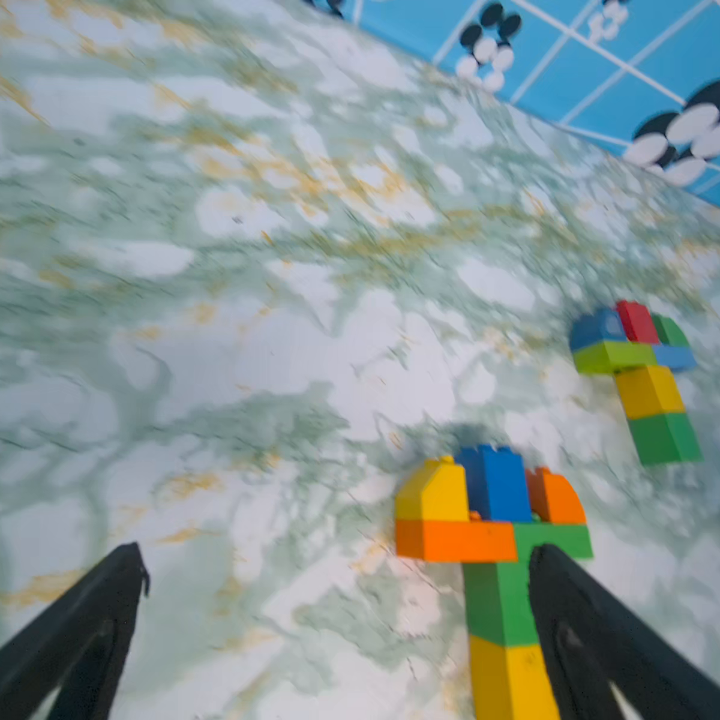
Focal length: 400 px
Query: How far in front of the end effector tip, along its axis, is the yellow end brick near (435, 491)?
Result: around 11.1 cm
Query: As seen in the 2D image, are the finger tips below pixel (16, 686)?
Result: no
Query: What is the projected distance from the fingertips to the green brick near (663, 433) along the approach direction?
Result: around 20.5 cm
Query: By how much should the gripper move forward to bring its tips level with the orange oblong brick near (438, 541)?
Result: around 9.3 cm
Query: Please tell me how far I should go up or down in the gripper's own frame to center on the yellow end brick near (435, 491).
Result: down 9.4 cm
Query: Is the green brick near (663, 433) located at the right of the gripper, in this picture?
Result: yes
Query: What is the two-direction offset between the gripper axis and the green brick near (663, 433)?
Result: right 28.1 cm, down 13.1 cm
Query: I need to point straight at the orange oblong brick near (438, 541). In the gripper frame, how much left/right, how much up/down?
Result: right 6.3 cm, down 11.0 cm
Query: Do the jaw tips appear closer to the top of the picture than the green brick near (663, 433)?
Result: no
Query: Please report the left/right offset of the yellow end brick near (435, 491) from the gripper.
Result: right 6.4 cm
